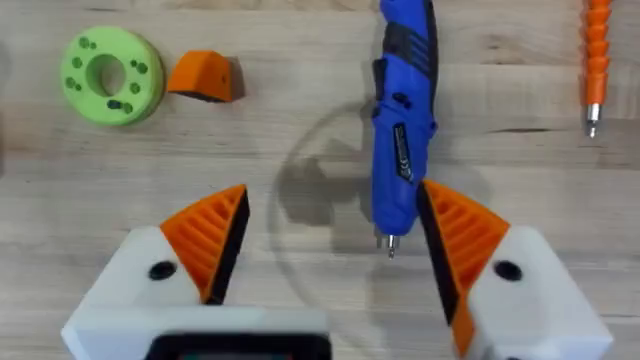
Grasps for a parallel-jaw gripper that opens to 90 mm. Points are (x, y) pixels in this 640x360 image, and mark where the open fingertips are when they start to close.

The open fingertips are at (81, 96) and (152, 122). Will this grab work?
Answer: No

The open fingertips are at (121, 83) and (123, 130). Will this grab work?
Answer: Yes

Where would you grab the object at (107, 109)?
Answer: [[118, 76], [129, 20]]

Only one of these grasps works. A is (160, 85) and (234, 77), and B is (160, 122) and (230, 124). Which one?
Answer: A

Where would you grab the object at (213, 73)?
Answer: [[186, 34], [208, 116]]

